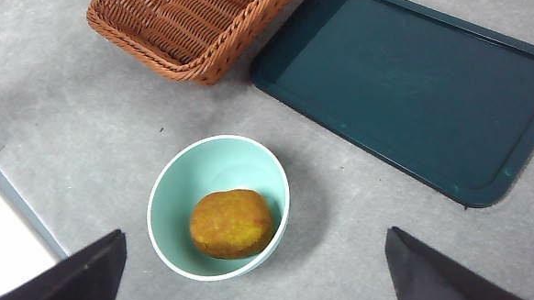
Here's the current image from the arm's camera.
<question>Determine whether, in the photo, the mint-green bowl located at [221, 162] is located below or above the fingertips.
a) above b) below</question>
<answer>a) above</answer>
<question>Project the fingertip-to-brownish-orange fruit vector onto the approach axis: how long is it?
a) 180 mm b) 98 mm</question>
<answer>a) 180 mm</answer>
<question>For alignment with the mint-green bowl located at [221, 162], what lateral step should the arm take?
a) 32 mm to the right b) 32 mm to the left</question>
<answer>b) 32 mm to the left</answer>
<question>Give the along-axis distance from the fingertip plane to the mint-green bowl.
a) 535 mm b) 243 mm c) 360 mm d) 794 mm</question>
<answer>b) 243 mm</answer>
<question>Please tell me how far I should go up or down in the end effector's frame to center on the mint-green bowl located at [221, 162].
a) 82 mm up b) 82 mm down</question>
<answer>b) 82 mm down</answer>
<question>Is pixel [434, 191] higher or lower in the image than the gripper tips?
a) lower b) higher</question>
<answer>b) higher</answer>
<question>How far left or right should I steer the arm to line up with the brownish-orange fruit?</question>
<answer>20 mm to the left</answer>
